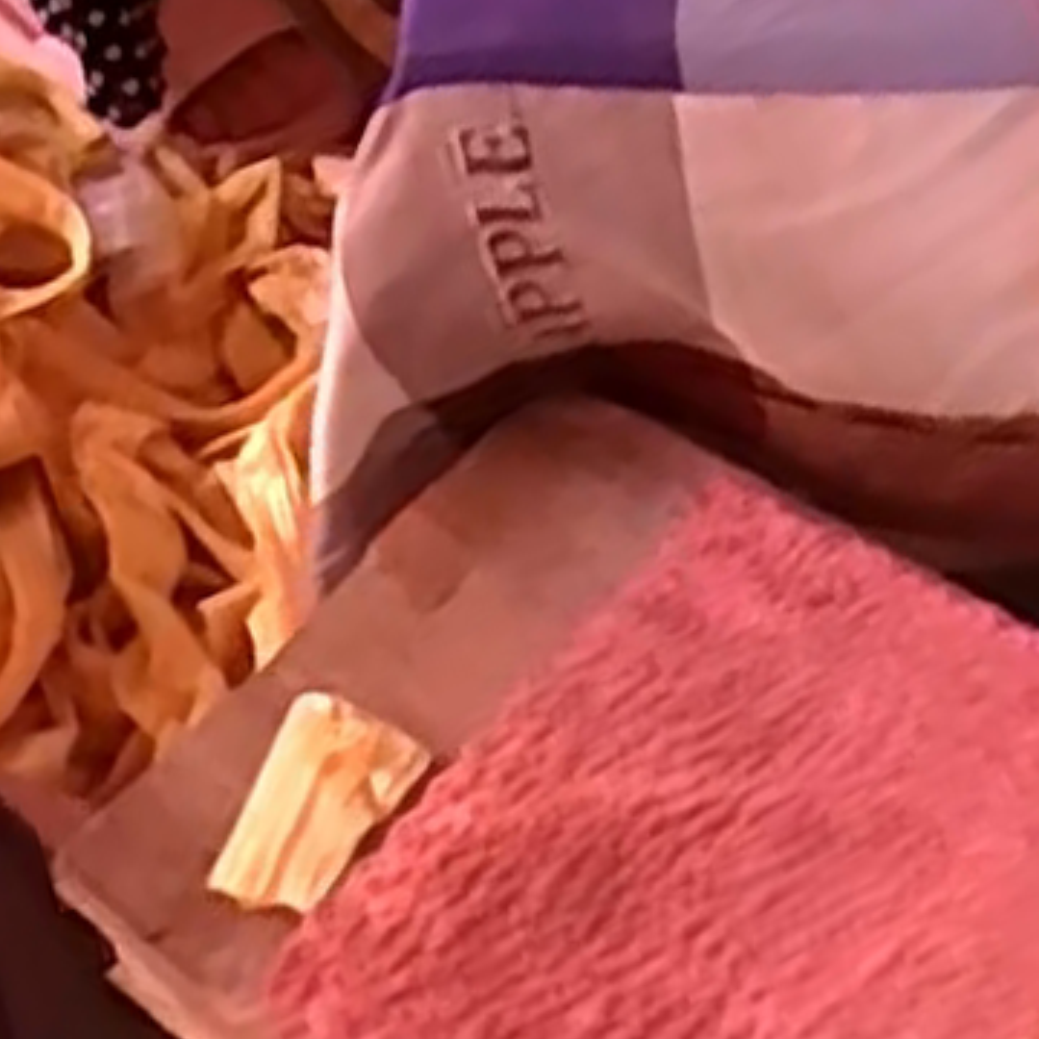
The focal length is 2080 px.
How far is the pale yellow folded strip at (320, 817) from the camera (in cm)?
40.8
